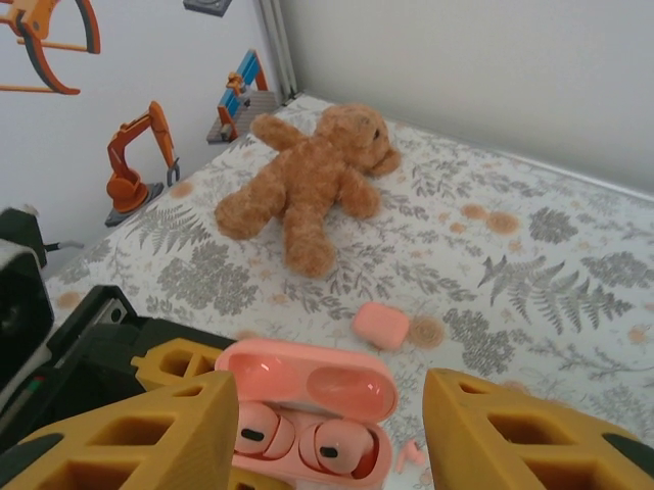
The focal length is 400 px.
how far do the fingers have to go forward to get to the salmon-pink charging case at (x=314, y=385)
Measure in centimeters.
The salmon-pink charging case lies ahead of the gripper tips, along the gripper axis, by 2.9 centimetres.

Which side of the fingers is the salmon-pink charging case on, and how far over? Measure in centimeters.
The lateral move that lines the hand up with the salmon-pink charging case is 0.5 centimetres left.

